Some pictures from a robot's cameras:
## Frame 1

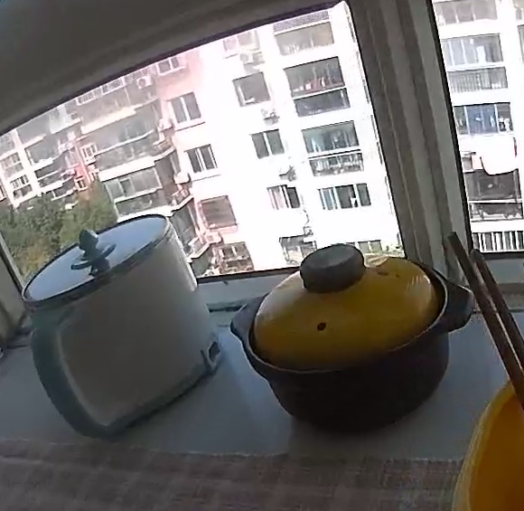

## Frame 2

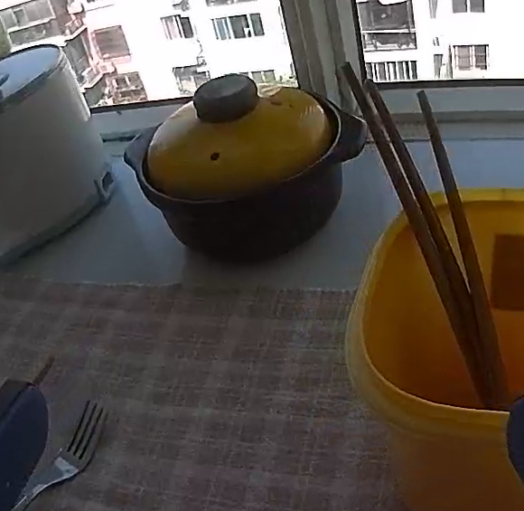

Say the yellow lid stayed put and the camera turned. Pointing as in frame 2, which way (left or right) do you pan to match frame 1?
Left
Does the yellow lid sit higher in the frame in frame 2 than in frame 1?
Yes
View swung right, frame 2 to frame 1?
No
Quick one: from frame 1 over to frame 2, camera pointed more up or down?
Down
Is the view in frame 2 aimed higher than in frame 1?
No
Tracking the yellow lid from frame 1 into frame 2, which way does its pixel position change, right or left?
Left
